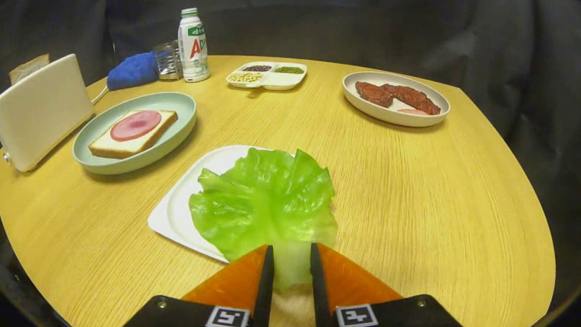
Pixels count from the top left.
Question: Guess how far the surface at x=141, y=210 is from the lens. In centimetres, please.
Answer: ~21.4 centimetres

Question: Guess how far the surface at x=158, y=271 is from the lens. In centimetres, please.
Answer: ~16.1 centimetres

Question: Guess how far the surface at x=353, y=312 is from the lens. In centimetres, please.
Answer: ~6.4 centimetres

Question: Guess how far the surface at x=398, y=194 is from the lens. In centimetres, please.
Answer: ~23.9 centimetres

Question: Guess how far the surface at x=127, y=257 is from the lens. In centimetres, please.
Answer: ~16.7 centimetres

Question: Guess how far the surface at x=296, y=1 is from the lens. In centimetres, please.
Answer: ~58.8 centimetres

